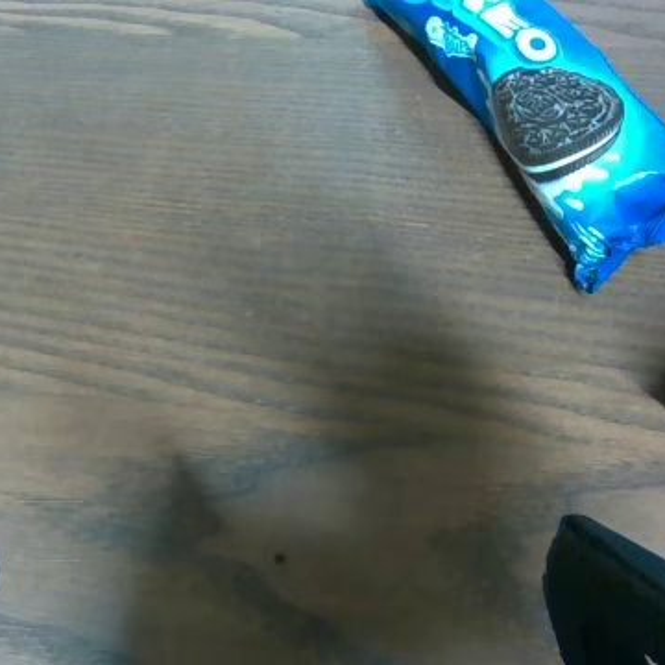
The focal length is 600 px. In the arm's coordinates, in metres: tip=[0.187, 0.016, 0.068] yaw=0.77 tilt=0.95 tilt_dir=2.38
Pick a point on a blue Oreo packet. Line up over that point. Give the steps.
Blue Oreo packet: pixel (619, 181)
Spot straight below the gripper: (278, 591)
Gap right in the image ~ 0.106 m
Gap up in the image ~ 0.112 m
Image right, in the arm's axes = (cos(yaw), sin(yaw)) = (cos(0.77), sin(0.77)) = (0.718, 0.696)
Image up, in the arm's axes = (-sin(yaw), cos(yaw)) = (-0.696, 0.718)
Move = gap right * image right + gap up * image up = 0.106 * (0.718, 0.696) + 0.112 * (-0.696, 0.718) = (-0.002, 0.154) m
New position = tip + move = (0.187, 0.016) + (-0.002, 0.154) = (0.185, 0.170) m
Length of the move = sqrt((-0.002)**2 + 0.154**2) = 0.154 m
Lined up to begin with (within 0.02 m)? 0.154 >= 0.02, so no
